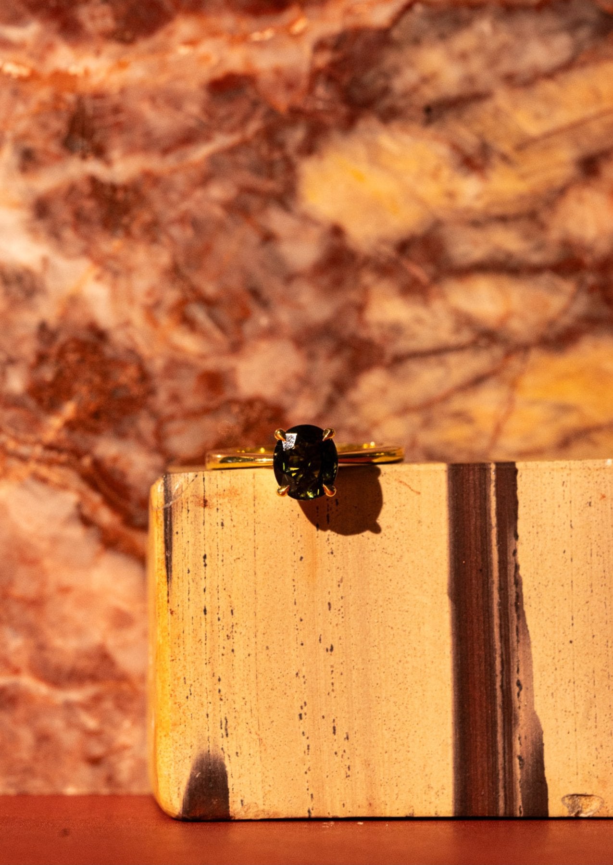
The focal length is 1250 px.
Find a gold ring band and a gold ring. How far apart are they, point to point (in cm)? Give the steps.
Gold ring band: at (343, 455), depth ≈ 12.9 cm
Gold ring: at (305, 460), depth ≈ 12.5 cm
Offset in the image plane ≈ 0.4 cm
Depth offset = 12.9 − 12.5 = 0.4 cm
Straight-line distance = √(offset in the image plane² + depth offset²) = √(0.4² + 0.4²) = 0.6 cm
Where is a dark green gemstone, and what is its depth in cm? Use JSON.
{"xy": [305, 462], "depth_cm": 12.5}
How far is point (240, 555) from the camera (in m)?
0.13
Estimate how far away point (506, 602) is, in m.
0.13
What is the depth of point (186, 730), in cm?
12.9
